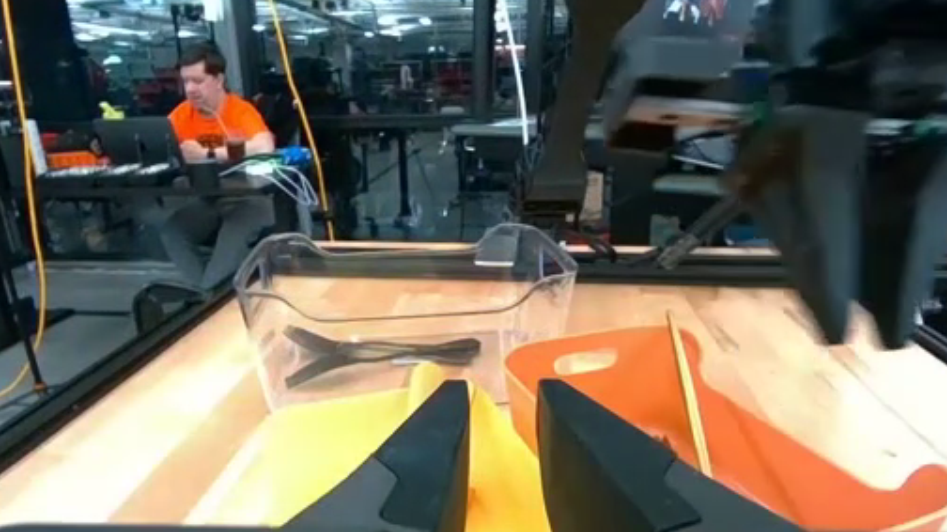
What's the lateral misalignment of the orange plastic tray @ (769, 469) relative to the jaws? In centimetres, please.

17.6 to the right

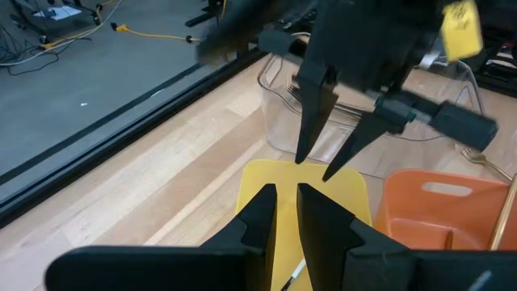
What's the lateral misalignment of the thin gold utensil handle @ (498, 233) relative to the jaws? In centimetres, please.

20.0 to the right

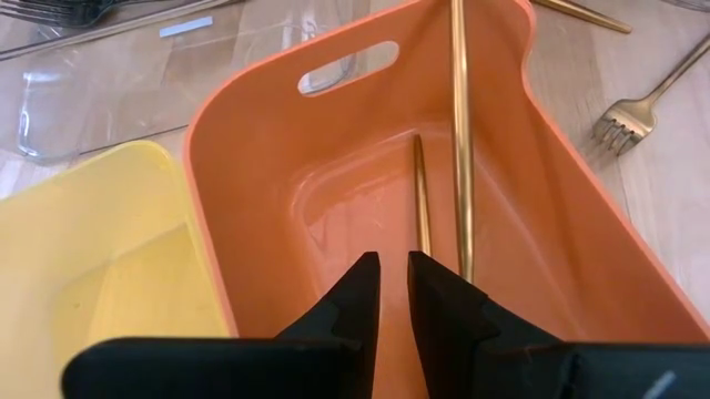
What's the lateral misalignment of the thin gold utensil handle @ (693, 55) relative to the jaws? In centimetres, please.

18.4 to the right

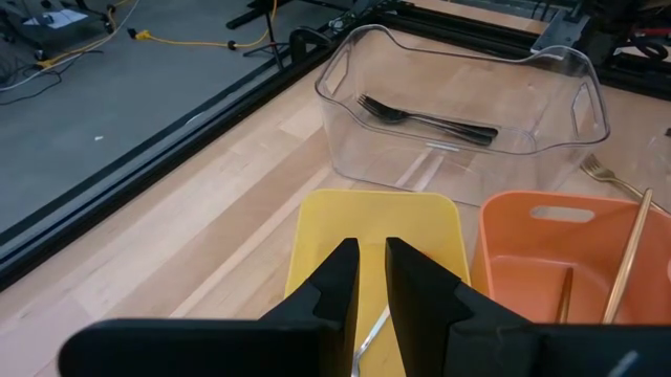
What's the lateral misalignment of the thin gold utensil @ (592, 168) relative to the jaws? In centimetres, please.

27.9 to the right

